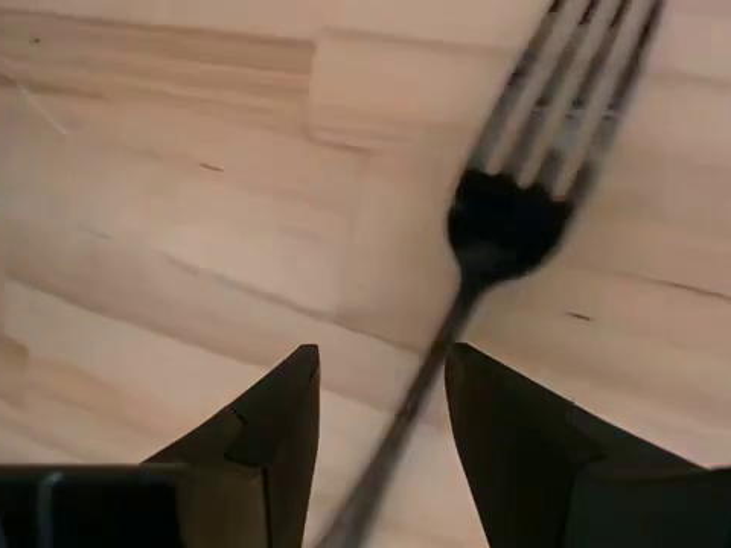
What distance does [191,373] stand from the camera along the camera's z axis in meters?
0.16

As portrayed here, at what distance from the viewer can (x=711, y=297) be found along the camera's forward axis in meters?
0.12

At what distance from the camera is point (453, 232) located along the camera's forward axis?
0.417 ft

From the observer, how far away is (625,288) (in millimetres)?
120

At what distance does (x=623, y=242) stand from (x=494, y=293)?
0.104 ft

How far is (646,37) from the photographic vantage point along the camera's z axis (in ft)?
0.36

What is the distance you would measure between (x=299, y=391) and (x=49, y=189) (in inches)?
5.33

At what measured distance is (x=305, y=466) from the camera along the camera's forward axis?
8.0 centimetres

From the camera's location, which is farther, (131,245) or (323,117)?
(131,245)

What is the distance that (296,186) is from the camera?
0.452 feet

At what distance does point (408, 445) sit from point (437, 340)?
32 mm

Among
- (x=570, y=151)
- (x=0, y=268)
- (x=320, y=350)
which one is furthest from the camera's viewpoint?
(x=0, y=268)

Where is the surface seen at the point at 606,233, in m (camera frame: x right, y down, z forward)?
(0.057, -0.009, 0.119)

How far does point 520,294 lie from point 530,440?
0.197ft

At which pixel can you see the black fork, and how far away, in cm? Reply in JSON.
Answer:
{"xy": [506, 229], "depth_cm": 12.2}

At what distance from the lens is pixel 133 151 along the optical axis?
0.492 feet

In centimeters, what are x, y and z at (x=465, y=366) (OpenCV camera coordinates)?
(1.9, 1.8, 9.5)

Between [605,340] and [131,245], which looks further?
[131,245]
